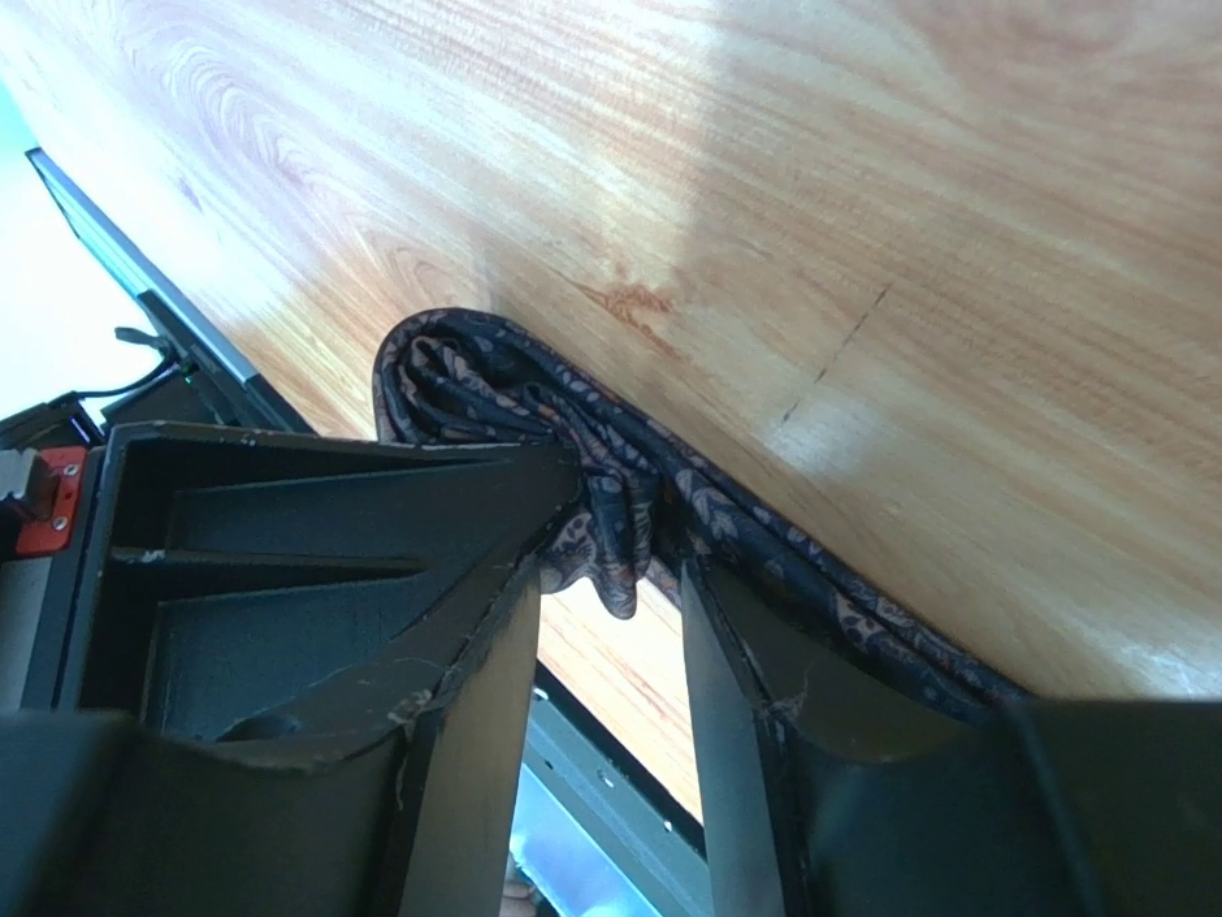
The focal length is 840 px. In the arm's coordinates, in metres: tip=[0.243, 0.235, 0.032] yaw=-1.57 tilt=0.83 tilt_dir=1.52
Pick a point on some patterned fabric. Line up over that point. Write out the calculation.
Patterned fabric: pixel (473, 385)
Where the gripper would land: (629, 540)
Error right in the picture ≈ -0.043 m
Error up in the picture ≈ 0.010 m
Picture right, in the arm's axes = (cos(yaw), sin(yaw)) = (cos(-1.57), sin(-1.57)) = (0.001, -1.000)
Picture up, in the arm's axes = (-sin(yaw), cos(yaw)) = (1.000, 0.001)
Move = error right × picture right + error up × picture up = -0.043 × (0.001, -1.000) + 0.010 × (1.000, 0.001) = (0.010, 0.043) m
Goal = tip + move = (0.243, 0.235) + (0.010, 0.043) = (0.253, 0.278) m
Length of the move = √(0.010² + 0.043²) = 0.044 m
Lined up already (within 0.02 m)? 0.044 ≥ 0.02, so no
